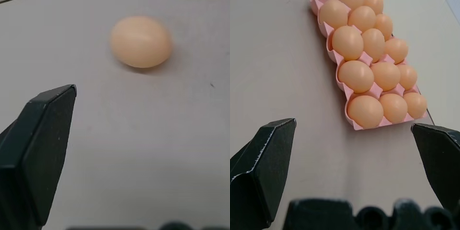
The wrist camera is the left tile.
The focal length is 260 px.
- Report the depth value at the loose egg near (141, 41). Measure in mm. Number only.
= 180
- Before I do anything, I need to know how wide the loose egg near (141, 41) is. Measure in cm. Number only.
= 4.6
